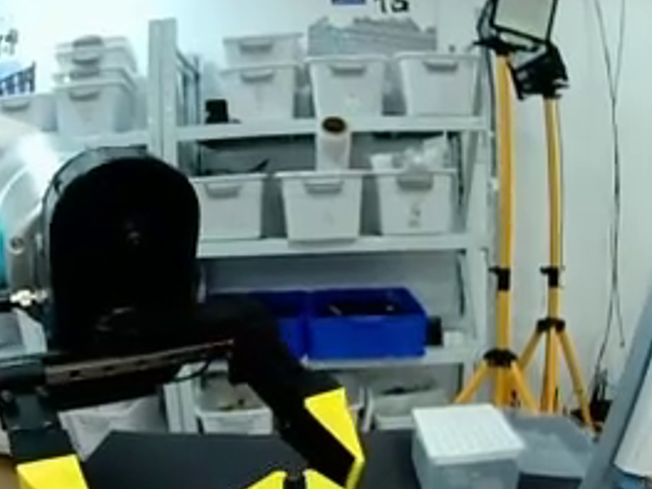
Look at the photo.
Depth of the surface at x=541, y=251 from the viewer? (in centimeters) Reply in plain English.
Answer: The surface at x=541, y=251 appears at a camera distance of 229.5 centimeters.
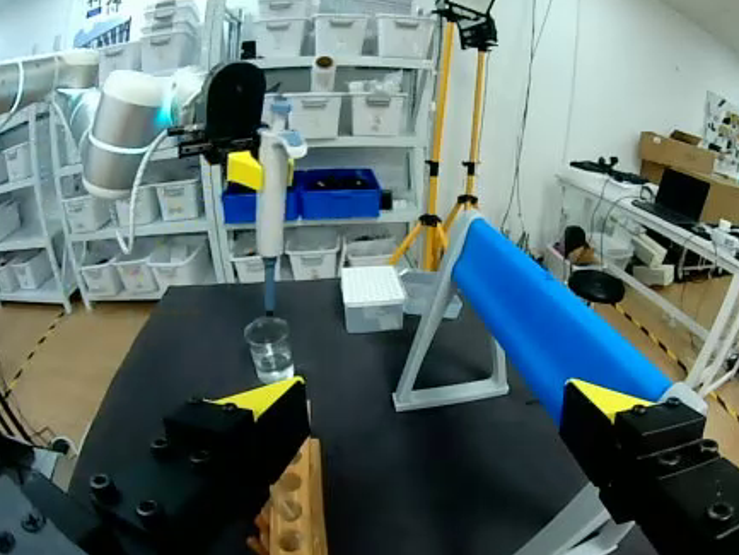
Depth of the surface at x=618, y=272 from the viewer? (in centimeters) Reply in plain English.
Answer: The surface at x=618, y=272 appears at a camera distance of 214.5 centimeters.
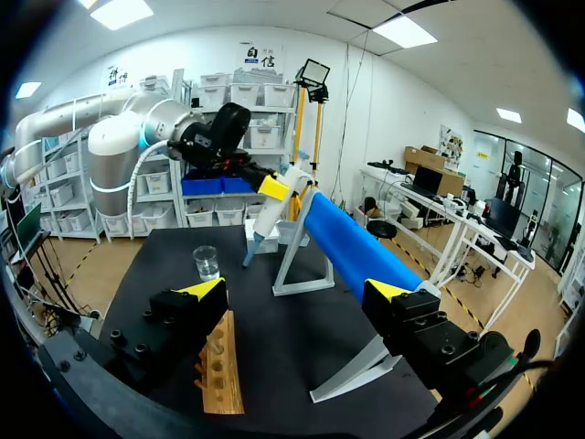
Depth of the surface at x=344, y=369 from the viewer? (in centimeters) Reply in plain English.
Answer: The surface at x=344, y=369 appears at a camera distance of 18.0 centimeters.
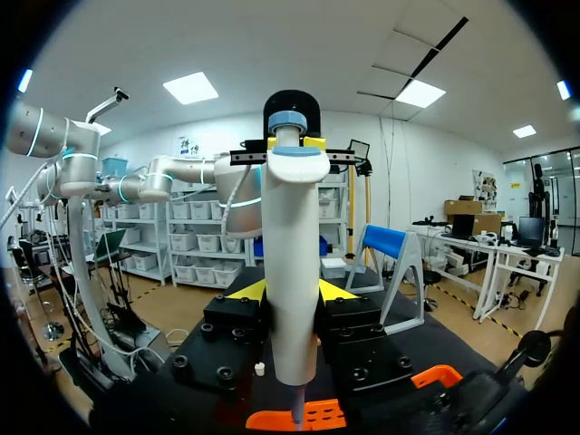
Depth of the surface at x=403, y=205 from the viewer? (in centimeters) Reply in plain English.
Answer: The surface at x=403, y=205 appears at a camera distance of 271.2 centimeters.
